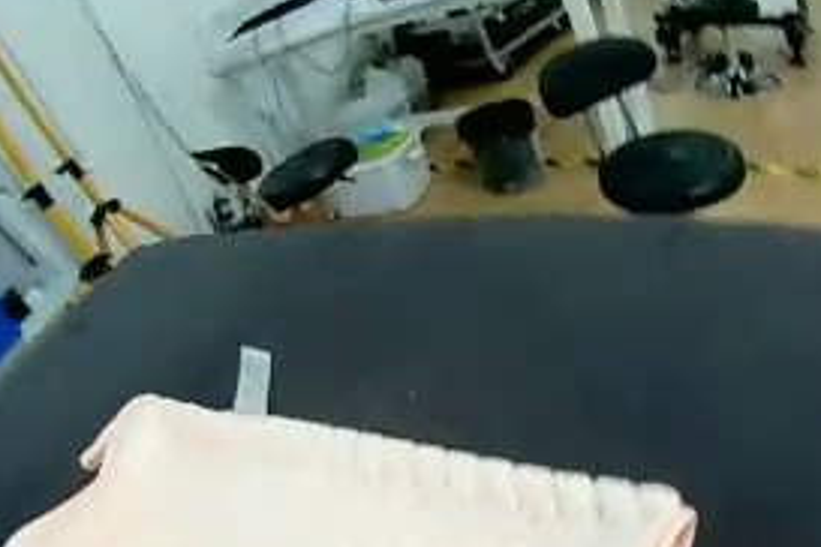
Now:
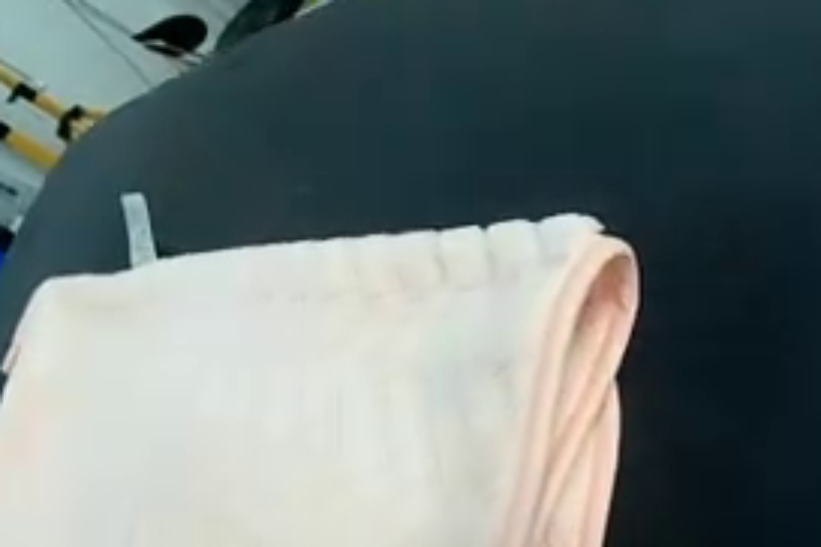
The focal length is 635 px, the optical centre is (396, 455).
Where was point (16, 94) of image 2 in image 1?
[65, 168]
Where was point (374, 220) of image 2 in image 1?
[481, 438]
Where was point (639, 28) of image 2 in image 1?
[700, 324]
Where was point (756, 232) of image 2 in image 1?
[762, 501]
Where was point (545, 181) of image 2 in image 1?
[620, 438]
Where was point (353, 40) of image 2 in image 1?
[457, 260]
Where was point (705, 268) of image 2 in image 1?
[725, 522]
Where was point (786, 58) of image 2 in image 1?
[803, 370]
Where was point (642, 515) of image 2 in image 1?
out of view
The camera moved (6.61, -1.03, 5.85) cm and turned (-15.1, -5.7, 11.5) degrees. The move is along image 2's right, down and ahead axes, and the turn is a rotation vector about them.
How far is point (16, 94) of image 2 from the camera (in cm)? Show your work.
Same point in image 1: (65, 168)
Lens distortion: too large to triangulate
Depth ≈ 152.6 cm
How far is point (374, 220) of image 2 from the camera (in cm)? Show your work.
Same point in image 1: (481, 438)
Lens distortion: too large to triangulate
Depth ≈ 22.7 cm
